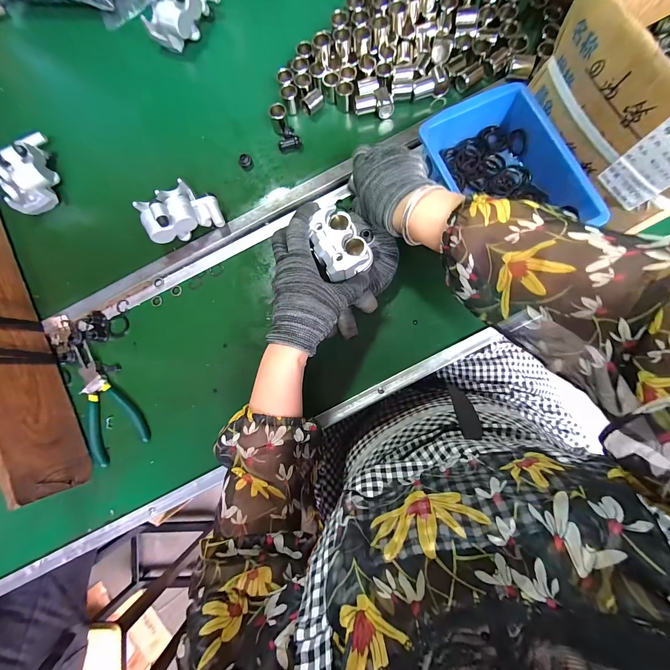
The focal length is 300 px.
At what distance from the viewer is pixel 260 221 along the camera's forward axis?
0.413m

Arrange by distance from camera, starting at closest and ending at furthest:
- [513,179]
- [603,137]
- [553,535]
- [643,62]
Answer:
[553,535] < [643,62] < [603,137] < [513,179]

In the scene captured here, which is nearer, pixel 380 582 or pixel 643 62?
pixel 380 582

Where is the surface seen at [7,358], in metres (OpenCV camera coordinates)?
(-0.386, 0.027, 0.349)

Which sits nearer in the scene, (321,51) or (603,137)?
(603,137)

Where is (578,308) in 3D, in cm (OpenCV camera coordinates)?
(17.1, -1.8, 20.8)

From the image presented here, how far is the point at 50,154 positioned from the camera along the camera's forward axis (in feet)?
1.471

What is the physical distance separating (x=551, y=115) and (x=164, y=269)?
521 millimetres

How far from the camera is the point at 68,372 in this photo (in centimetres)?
40.2

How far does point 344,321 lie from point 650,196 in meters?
0.333

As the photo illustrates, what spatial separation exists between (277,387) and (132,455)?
0.830 ft

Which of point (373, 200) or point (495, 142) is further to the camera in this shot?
point (495, 142)

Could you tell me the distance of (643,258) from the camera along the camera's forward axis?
182 mm

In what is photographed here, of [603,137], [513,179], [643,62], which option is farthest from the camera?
[513,179]

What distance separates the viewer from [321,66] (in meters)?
0.419

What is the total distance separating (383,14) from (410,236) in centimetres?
34.7

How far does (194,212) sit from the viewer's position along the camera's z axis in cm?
38.3

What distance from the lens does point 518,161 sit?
39.8 centimetres

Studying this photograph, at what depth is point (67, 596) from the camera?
0.565 m

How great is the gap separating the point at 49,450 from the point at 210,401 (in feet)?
0.577

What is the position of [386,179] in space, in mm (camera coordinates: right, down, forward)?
(54, -166, 315)

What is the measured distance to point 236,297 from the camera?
0.413 meters

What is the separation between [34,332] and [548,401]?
2.356 feet
